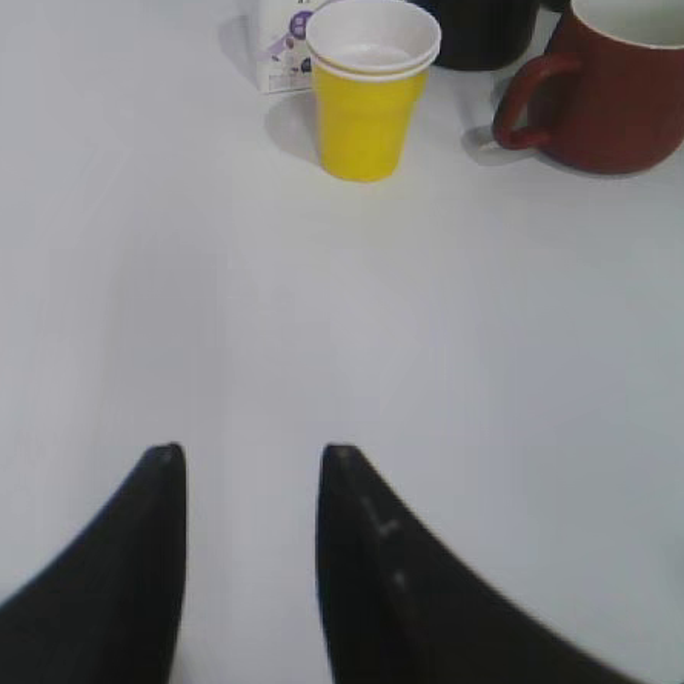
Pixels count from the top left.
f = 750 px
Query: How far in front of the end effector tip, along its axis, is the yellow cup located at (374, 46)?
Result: Around 359 millimetres
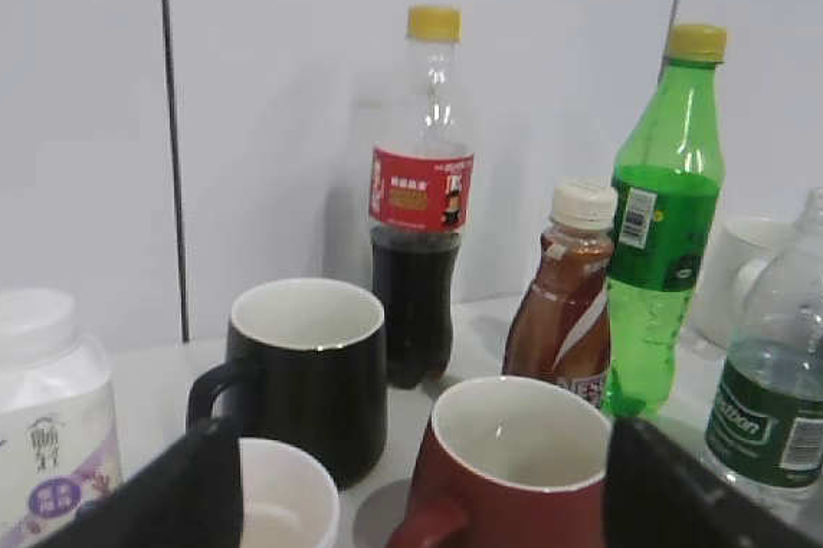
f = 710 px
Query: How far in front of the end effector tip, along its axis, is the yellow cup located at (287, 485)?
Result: Around 119 millimetres
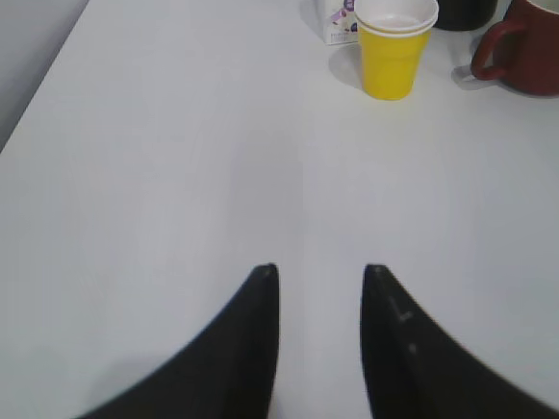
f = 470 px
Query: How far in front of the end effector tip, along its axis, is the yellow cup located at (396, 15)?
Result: Around 359 millimetres
